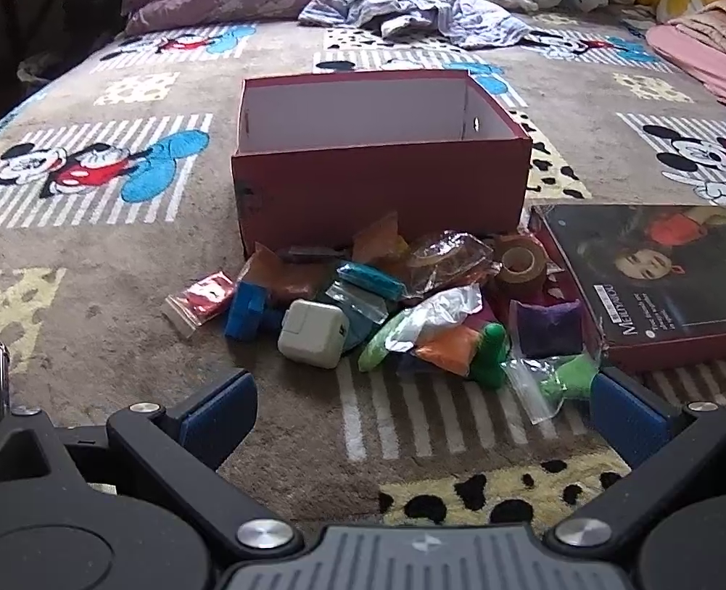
Work out whether the open red box located at (379,189) or point (250,138) is the more distant one. -> point (250,138)
please estimate depth for the blanket located at (67,283)
I need it in centimeters. No need to be exact. Don't use digits. -> forty-seven centimetres
Using depth, how far is the open red box located at (379,189) from the blanket located at (67,283), in centimeters? No need to be exact. Don't use digits. -> thirty-two centimetres
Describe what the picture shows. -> Between the two jaws of a gripper, a pile of small plastic-wrapped items, a white plug-like cube and a roll of tape lie in front of an open red box, with a printed lid to the right, on a cartoon-patterned bed cover.
Given point (183,157) and point (389,430), return the one farther from the camera. -> point (183,157)
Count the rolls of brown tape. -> One roll
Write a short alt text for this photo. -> A gripper faces an open red box and a pile of small colorful items on a Mickey Mouse blanket.
